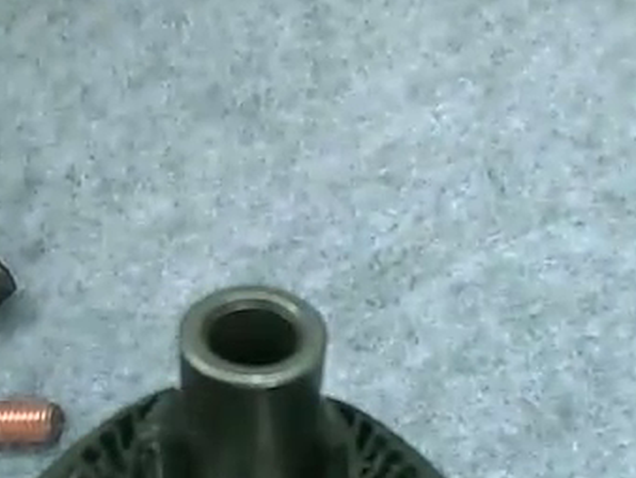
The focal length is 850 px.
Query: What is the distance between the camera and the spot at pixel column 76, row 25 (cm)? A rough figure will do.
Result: The range from the camera to the spot at pixel column 76, row 25 is 22 centimeters.
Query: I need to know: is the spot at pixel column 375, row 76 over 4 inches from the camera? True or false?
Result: true
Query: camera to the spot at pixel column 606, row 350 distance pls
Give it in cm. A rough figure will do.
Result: From the viewpoint of this photo, the spot at pixel column 606, row 350 is 18 centimeters away.
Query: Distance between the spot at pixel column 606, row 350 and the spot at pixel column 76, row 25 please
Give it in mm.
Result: The spot at pixel column 606, row 350 and the spot at pixel column 76, row 25 are 154 millimeters apart.
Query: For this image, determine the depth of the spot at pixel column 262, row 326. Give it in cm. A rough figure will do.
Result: Looking through the camera, the spot at pixel column 262, row 326 is about 11 centimeters away.
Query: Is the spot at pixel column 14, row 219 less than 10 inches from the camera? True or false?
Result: true
